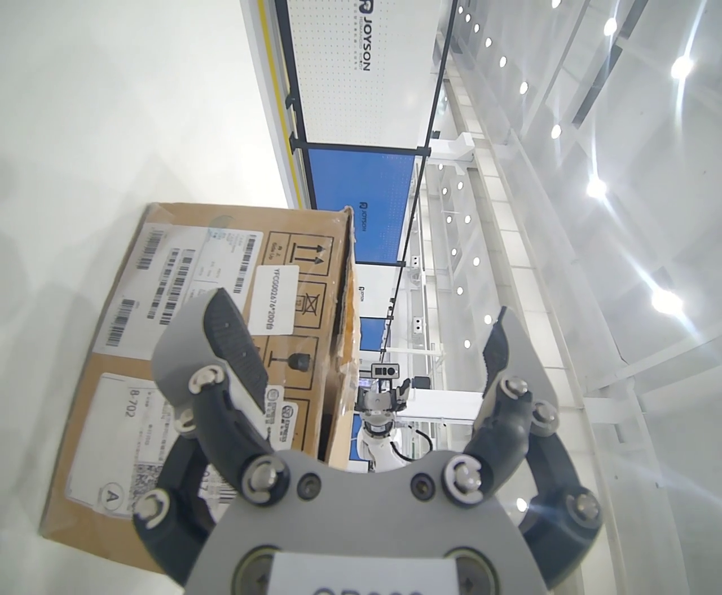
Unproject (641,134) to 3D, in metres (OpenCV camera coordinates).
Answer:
(4.165, -2.494, 3.685)

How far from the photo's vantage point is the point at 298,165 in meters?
2.37

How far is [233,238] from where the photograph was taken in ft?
0.67

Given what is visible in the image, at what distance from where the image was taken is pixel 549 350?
4663 mm

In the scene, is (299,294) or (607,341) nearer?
(299,294)

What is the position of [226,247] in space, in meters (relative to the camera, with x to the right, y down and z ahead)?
(-0.106, -0.038, 0.200)

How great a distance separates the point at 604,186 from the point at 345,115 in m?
4.70

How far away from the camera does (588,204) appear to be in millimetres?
4502

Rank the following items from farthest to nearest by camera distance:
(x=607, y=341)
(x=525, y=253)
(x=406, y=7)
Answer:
(x=525, y=253) → (x=607, y=341) → (x=406, y=7)

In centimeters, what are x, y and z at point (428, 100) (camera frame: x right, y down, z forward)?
(43.5, -143.5, 190.6)

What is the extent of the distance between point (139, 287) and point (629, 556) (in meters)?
6.30

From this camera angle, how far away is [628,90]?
3817mm

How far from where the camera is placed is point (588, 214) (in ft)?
14.80

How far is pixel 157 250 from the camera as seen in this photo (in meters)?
0.20

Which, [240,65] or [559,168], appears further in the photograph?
[559,168]

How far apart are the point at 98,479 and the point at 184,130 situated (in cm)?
27.3

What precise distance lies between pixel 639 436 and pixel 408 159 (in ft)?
17.05

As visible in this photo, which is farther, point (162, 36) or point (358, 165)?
point (358, 165)

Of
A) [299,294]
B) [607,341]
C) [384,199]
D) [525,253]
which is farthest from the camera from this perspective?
[525,253]

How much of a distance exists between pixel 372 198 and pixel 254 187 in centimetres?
238.4

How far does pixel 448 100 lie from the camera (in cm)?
727.0

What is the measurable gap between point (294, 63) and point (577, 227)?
5.16 meters

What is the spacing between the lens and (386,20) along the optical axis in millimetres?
1546
